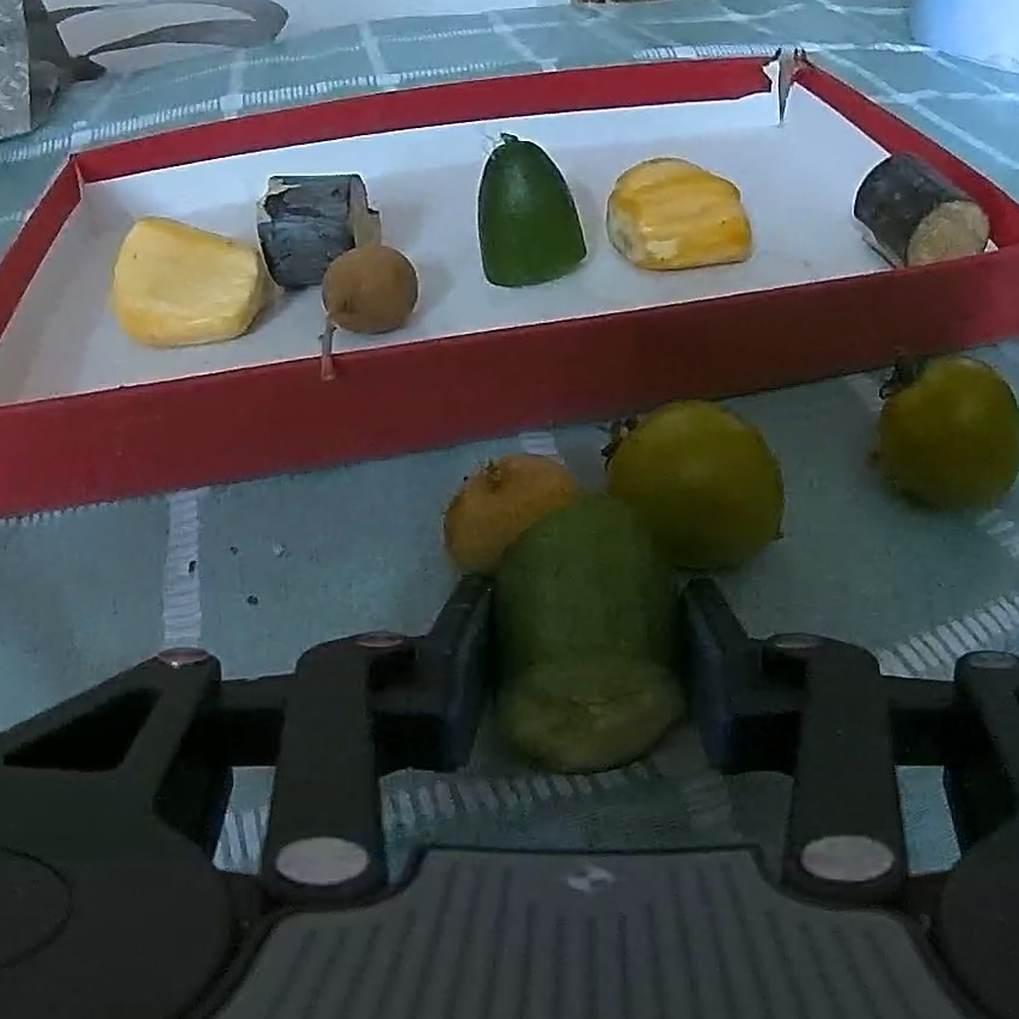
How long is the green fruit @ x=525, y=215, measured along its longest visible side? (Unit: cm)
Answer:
4.7 cm
